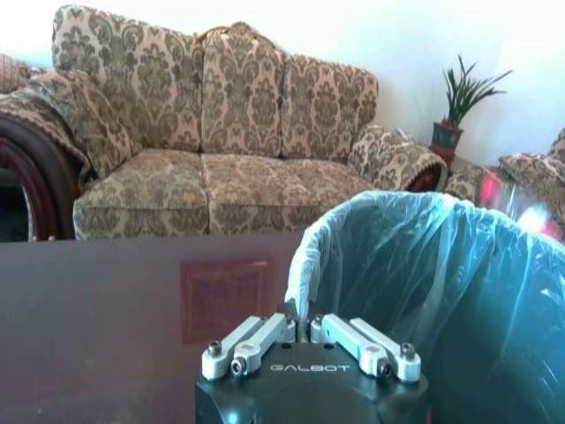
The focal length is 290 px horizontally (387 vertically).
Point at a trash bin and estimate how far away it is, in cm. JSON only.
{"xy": [438, 271], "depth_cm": 31.8}
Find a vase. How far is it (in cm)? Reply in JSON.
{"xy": [446, 136], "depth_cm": 259.5}
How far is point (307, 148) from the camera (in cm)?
196.8
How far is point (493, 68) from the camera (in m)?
2.821
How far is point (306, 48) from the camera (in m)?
2.160
